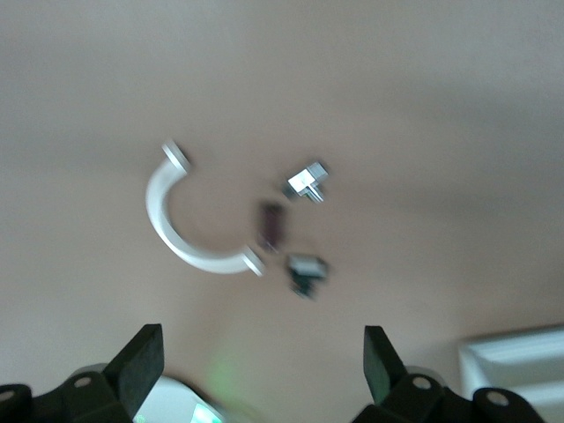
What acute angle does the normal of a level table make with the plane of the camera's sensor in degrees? 64°.
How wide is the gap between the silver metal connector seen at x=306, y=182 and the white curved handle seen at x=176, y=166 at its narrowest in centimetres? 9 cm.
